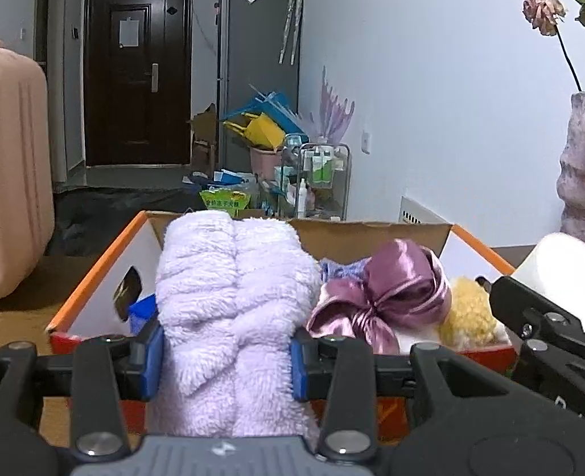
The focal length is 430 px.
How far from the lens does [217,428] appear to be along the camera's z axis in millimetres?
112

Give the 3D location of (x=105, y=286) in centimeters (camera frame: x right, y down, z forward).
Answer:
(-12.8, 3.5, 27.4)

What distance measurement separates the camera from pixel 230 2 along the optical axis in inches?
99.02

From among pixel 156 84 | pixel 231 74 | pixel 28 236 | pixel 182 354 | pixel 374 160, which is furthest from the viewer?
pixel 156 84

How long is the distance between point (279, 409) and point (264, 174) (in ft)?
8.208

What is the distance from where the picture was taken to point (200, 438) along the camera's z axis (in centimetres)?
6.2

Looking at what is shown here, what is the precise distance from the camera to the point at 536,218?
858 mm

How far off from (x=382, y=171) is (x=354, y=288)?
144.0 centimetres

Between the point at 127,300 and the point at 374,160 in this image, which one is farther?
the point at 374,160

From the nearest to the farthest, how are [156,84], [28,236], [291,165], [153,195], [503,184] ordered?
1. [28,236]
2. [503,184]
3. [153,195]
4. [291,165]
5. [156,84]

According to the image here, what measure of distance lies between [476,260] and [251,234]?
29.6 centimetres

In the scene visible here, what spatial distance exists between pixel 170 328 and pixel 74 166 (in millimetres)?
4460

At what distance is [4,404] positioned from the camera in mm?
62

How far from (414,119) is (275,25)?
66.92 inches

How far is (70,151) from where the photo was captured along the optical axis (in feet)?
12.179

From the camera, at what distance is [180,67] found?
4.167m

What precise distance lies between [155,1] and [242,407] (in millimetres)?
4697

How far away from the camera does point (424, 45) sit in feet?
4.154

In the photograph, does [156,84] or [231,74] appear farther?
[156,84]

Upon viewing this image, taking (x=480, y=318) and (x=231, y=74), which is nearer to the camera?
(x=480, y=318)

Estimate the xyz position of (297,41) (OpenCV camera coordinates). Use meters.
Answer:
(0.066, -1.335, 2.714)

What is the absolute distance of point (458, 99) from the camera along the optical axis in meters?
1.125

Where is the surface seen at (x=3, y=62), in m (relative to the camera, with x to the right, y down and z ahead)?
(-0.230, -0.142, 0.265)
